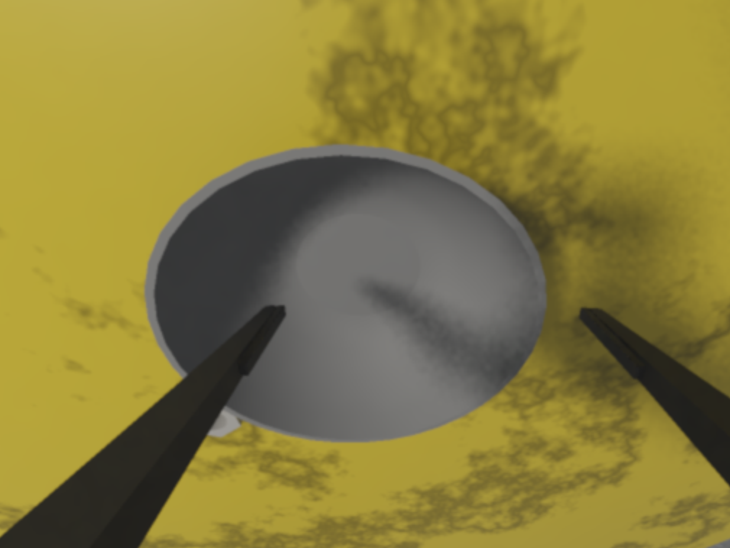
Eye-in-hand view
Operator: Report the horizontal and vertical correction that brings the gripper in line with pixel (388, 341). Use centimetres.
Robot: left: 1.9 / down: 5.1
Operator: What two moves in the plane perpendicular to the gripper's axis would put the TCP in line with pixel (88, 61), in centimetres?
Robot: left: 12.3 / up: 8.4
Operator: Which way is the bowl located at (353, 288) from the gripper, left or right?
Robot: left
